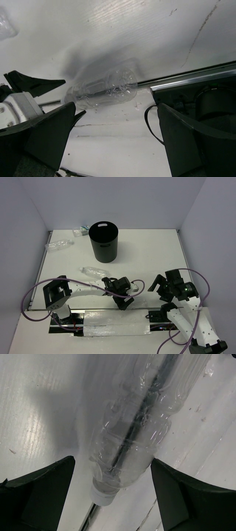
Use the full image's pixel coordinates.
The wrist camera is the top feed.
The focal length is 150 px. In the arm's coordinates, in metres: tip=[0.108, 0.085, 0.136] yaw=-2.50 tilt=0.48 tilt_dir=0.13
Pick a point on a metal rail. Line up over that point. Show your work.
Metal rail: at (191, 77)
Going straight down, the gripper lands at: (149, 57)
Offset right in the picture: about 0.071 m
Offset up in the picture: about -0.020 m
Picture right, in the arm's axes = (cos(yaw), sin(yaw)) = (cos(-2.50), sin(-2.50)) = (-0.801, -0.598)
Picture up, in the arm's axes = (-sin(yaw), cos(yaw)) = (0.598, -0.801)
Move = offset right * picture right + offset up * picture up = 0.071 * (-0.801, -0.598) + (-0.020) * (0.598, -0.801) = (-0.069, -0.026) m
New position = tip + move = (0.108, 0.085) + (-0.069, -0.026) = (0.039, 0.059) m
Distance to move = sqrt((-0.069)^2 + (-0.026)^2) = 0.074 m
Lined up to begin with (within 0.02 m)? 0.074 >= 0.02, so no
